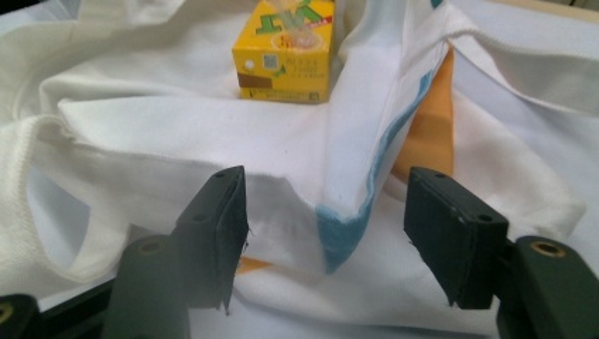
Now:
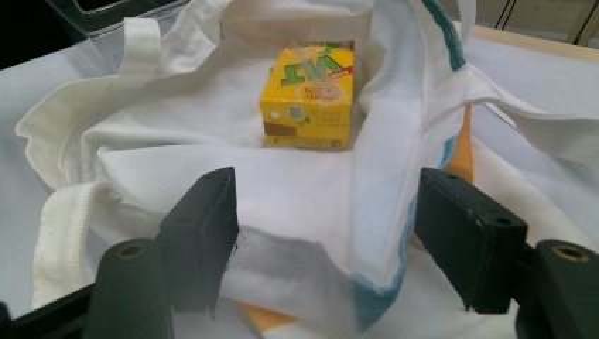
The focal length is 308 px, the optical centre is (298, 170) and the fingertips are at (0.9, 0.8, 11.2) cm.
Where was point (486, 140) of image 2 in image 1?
[467, 92]
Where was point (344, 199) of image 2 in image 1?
[318, 147]
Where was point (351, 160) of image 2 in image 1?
[327, 111]
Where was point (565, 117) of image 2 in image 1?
[546, 52]
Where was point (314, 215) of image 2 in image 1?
[287, 163]
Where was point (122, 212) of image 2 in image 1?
[76, 153]
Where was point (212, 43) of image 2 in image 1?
out of view
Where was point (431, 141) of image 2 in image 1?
[408, 82]
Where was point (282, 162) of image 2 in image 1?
[257, 113]
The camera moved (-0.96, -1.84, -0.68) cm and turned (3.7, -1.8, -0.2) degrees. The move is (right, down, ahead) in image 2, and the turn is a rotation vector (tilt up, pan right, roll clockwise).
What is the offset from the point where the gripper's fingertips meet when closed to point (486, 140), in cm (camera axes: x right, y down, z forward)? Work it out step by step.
Same point in image 1: (467, 92)
Lens distortion: small
Without the rotation = (467, 92) rotated by (-3.7, 1.8, 0.2) degrees = (478, 112)
Shift in y = 112 - 140 = -28 px
Pixels from centre = 112 - 170 = -58 px
Depth = (focal length * move down - pixels from centre * move ahead) / shift = (308 * (-1.84) - (-58) * (-0.68)) / (-28) = (-566.72 - 39.44) / (-28) = -606.16 / (-28) = 21.6 cm
Right of the camera ~ 13.4 cm
Down from the camera ~ -2.1 cm
From the fingertips = (right, down, depth) - fingertips = (13.4, -2.1, 21.6) - (0.9, 0.8, 11.2) = (12.5, -2.9, 10.4) cm
If I closed now, would that point be between the fingertips? no
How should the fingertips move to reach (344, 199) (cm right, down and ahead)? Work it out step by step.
Same point in image 1: (318, 147)
Lens distortion: small
Without the rotation = (318, 147) rotated by (-3.7, 1.8, 0.2) degrees = (328, 167)
Shift in y = 167 - 199 = -32 px
Pixels from centre = 167 - 170 = -3 px
Depth = (focal length * move down - pixels from centre * move ahead) / shift = (308 * (-1.84) - (-3) * (-0.68)) / (-32) = (-566.72 - 2.04) / (-32) = -568.76 / (-32) = 17.8 cm
Right of the camera = (x - centre x) * depth / focal length = (344 - 298) * 17.8 / 308 = 2.7 cm
Down from the camera = (y - centre y) * depth / focal length = (199 - 170) * 17.8 / 308 = 1.7 cm
From the fingertips = (right, down, depth) - fingertips = (2.7, 1.7, 17.8) - (0.9, 0.8, 11.2) = (1.8, 0.9, 6.6) cm
If I closed now, would that point be between the fingertips? no
